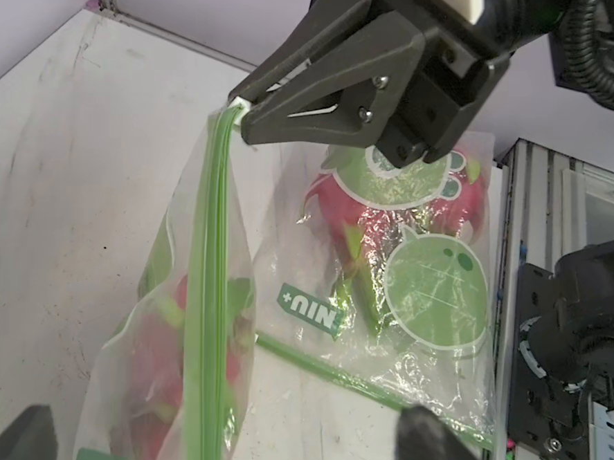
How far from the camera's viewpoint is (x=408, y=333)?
501 millimetres

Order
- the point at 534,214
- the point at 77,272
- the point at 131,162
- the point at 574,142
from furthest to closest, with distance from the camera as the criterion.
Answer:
the point at 574,142
the point at 534,214
the point at 131,162
the point at 77,272

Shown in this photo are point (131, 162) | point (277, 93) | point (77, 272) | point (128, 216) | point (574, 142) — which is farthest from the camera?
point (574, 142)

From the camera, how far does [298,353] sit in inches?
19.55

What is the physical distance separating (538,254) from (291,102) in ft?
1.77

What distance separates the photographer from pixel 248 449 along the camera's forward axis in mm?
452

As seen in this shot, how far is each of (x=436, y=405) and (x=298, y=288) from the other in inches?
6.53

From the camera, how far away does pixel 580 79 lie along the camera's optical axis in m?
0.26

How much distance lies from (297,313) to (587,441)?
0.977 ft

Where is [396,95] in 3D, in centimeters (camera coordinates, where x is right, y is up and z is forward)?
(4.0, 5.9, 22.0)

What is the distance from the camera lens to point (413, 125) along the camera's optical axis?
9.36 inches

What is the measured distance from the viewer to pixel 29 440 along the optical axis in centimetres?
8.2

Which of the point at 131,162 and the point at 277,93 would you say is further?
the point at 131,162

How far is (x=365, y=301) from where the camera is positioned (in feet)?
1.66

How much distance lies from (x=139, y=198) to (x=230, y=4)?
0.35 meters

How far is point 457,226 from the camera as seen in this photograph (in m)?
0.53

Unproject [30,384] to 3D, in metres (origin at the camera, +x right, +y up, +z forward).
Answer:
(-0.264, -0.137, 0.427)

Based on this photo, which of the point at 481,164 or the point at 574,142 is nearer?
the point at 481,164

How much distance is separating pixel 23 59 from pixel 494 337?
2.389 feet

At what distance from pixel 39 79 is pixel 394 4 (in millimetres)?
607

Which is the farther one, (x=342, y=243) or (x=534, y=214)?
(x=534, y=214)

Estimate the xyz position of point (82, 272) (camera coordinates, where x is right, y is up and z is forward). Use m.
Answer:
(-0.249, -0.044, 0.492)

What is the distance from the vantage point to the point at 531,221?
676 millimetres
